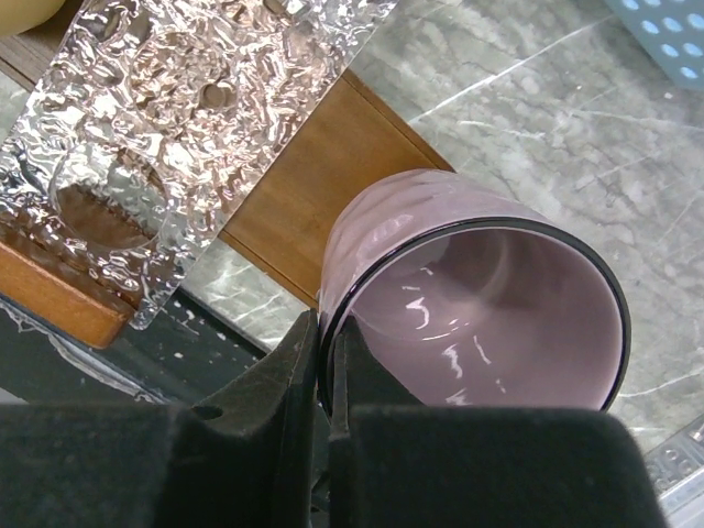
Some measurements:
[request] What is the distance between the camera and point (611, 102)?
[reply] 24.7cm
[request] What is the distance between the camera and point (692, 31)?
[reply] 18.6cm
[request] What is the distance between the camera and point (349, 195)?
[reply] 23.2cm
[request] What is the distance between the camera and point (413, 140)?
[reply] 22.4cm
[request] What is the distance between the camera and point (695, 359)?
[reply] 30.8cm
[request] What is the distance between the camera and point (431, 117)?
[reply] 24.5cm
